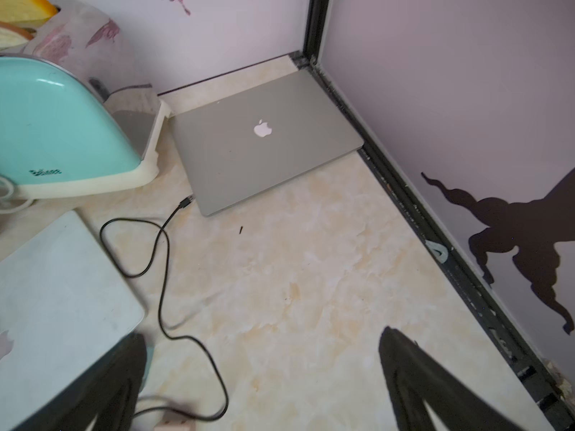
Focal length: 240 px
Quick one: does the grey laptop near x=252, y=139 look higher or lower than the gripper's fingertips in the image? In the image, the grey laptop near x=252, y=139 appears higher than the gripper's fingertips.
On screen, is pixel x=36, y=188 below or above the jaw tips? In the picture, pixel x=36, y=188 is above the jaw tips.
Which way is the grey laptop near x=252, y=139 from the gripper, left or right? Left for the grey laptop near x=252, y=139.
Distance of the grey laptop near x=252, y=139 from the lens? Somewhere near 0.454 metres.
